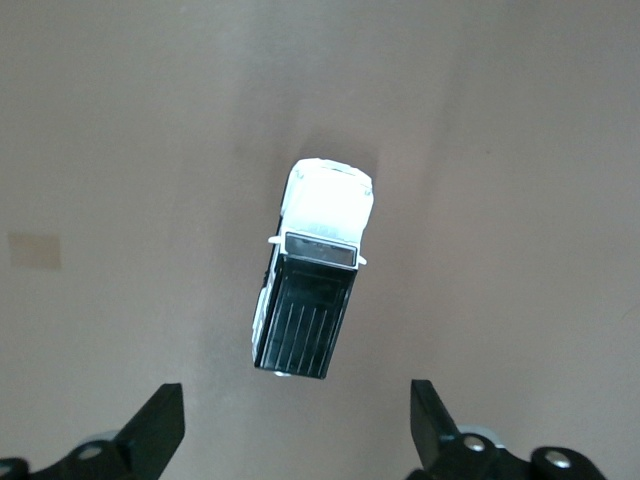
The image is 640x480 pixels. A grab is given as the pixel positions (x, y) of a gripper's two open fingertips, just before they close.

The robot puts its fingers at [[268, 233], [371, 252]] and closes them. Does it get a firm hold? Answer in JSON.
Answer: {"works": true}

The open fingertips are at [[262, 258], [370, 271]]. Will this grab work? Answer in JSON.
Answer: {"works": true}

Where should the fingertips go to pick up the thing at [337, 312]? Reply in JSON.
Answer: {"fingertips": [[257, 254], [373, 274]]}

